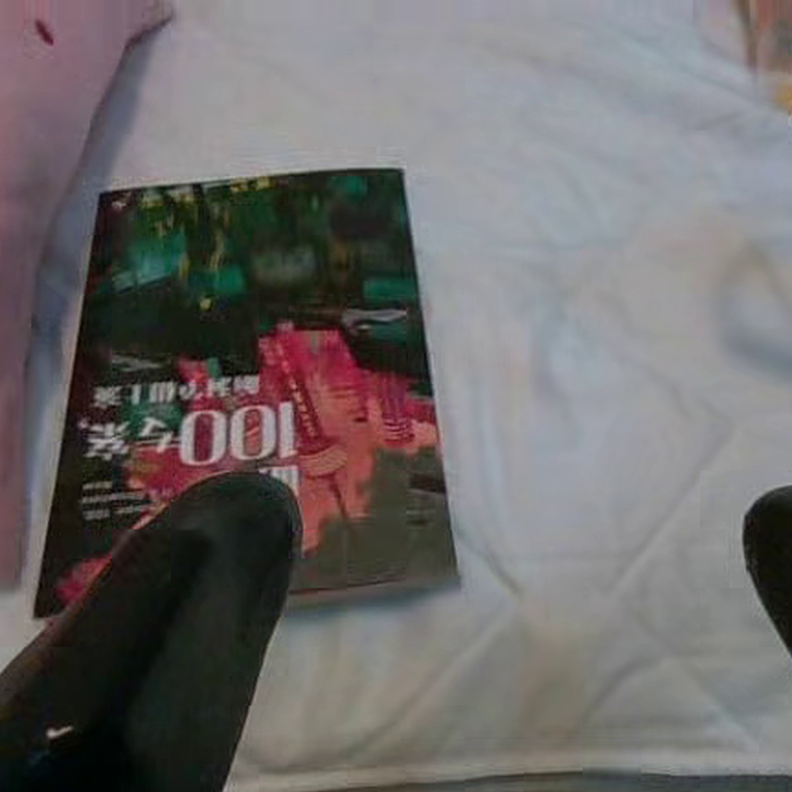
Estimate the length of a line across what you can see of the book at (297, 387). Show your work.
Physical size ≈ 14.8 cm
Edge pixels: (68, 404), (431, 378)
Size in pixels = √((431 − 68)² + (404 − 378)²) = 364 px
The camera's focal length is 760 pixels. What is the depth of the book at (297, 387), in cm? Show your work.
Distance from the camera = focal length × physical size ÷ size in pixels = 760 × 14.8 ÷ 364 = 30.9 cm
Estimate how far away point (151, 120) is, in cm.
41.7
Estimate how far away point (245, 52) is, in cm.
45.0
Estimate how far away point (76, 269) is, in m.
0.356
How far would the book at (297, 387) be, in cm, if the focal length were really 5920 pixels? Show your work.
Distance from the camera = focal length × physical size ÷ size in pixels = 5920 × 14.8 ÷ 364 = 240.7 cm
